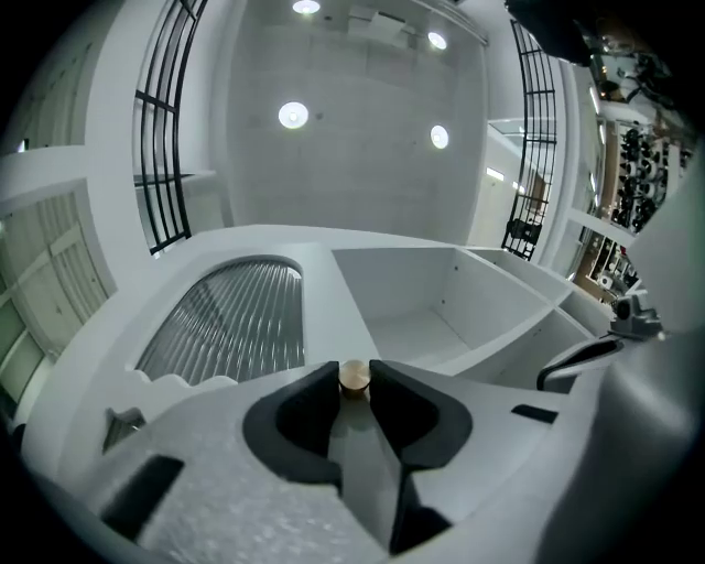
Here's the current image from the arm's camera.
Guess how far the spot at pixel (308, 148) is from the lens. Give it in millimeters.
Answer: About 3352 mm.
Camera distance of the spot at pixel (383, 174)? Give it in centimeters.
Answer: 411.5 cm, roughly.
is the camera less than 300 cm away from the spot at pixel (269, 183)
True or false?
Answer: False
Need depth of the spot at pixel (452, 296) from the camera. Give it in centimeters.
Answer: The depth is 50.0 cm.
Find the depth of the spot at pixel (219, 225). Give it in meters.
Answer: Roughly 2.777 m from the viewpoint.
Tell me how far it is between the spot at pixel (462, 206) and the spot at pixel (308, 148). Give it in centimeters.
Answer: About 467.0 cm apart.
